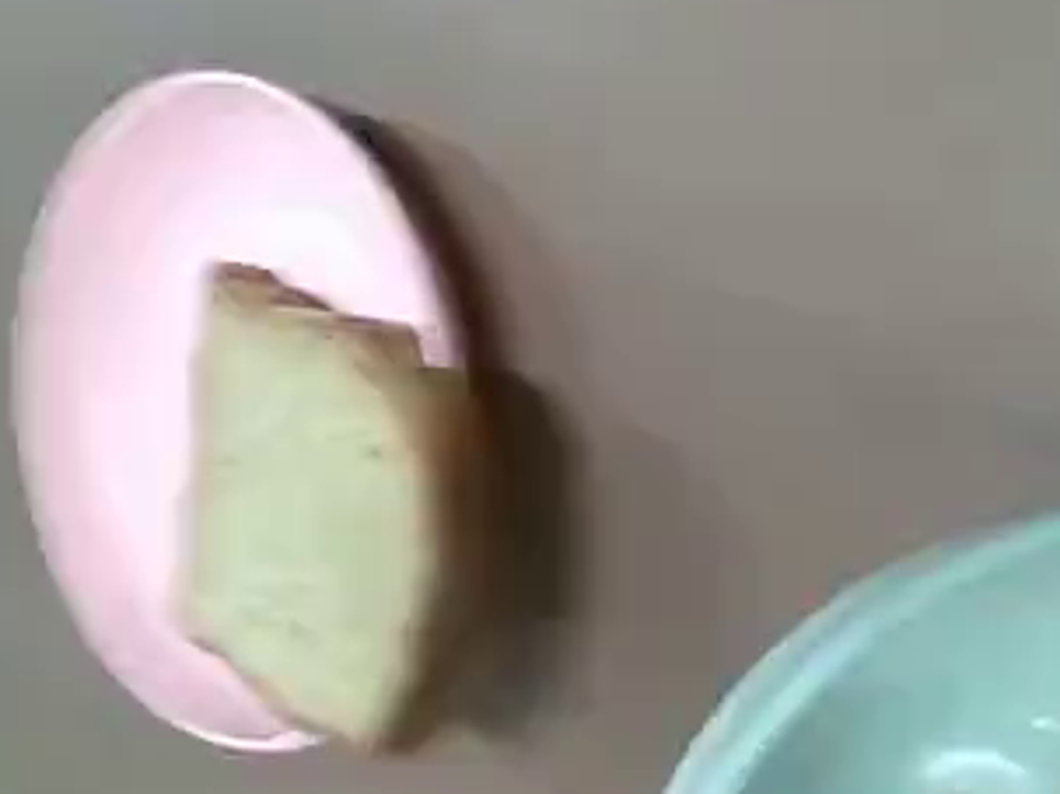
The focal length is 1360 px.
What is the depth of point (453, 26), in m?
0.36
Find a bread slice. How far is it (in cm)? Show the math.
Position in the image: (316, 498)
Edge pixels: (306, 725), (331, 313)
Span in pixels = sqrt((331 - 306)^2 + (725 - 313)^2) = 413 px
Real span: about 10.7 cm
Distance from the camera = focal length * real span / span in pixels = 1360 * 10.7 / 413 = 35.2 cm
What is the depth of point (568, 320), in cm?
35.5
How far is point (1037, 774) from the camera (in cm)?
18.3
